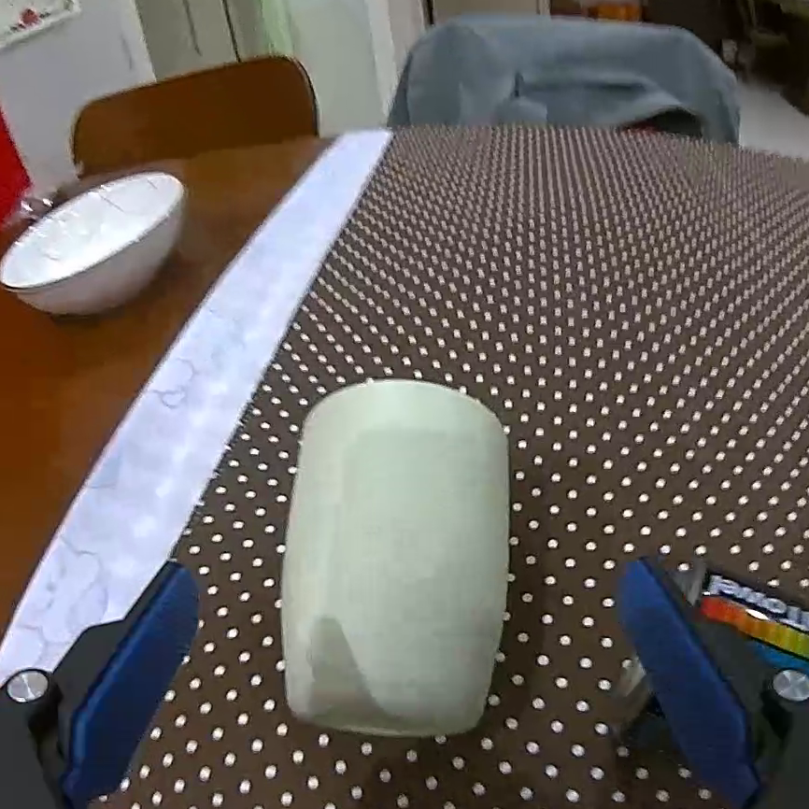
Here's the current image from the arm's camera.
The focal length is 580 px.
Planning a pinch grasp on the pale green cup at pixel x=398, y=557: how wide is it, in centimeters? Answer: Around 7.0 cm across.
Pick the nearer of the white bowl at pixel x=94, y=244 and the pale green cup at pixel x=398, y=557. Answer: The pale green cup is the nearer one.
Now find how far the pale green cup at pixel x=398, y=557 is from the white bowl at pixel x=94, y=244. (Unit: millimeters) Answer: 442 mm
